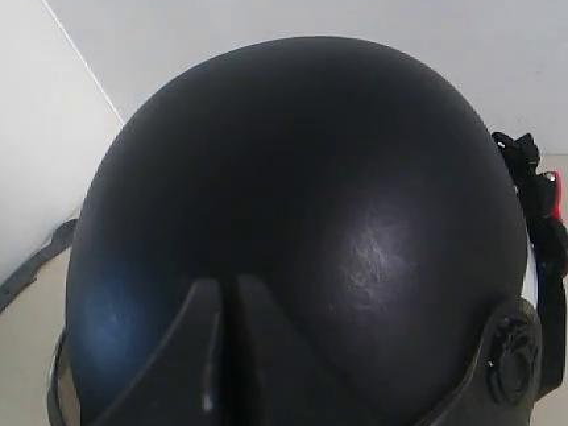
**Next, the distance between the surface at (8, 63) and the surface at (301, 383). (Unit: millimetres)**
roughly 1034 mm

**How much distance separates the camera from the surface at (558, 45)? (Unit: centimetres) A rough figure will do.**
roughly 65 cm

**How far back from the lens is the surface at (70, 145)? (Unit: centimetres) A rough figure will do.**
roughly 110 cm

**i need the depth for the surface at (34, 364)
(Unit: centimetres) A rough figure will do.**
roughly 87 cm

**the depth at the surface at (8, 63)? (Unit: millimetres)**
roughly 984 mm

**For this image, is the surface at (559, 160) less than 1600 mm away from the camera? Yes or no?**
yes

